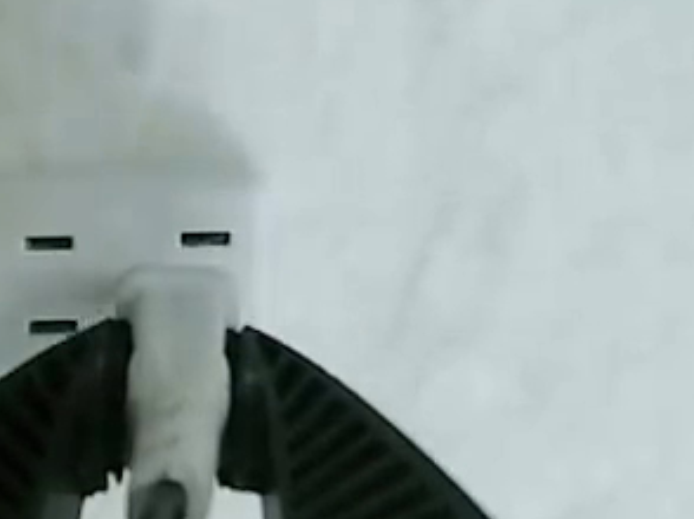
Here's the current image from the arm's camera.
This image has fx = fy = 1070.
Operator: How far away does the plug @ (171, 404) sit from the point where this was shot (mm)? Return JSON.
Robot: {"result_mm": 121}
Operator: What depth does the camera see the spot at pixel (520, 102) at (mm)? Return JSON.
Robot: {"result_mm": 167}
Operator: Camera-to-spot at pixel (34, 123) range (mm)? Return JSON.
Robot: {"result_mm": 162}
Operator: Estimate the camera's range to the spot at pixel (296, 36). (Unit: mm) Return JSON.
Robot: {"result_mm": 163}
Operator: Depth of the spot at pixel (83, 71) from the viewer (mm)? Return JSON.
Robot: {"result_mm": 161}
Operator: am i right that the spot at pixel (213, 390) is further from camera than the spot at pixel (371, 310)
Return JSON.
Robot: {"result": false}
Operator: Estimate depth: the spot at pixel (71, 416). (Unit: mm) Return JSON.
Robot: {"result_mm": 112}
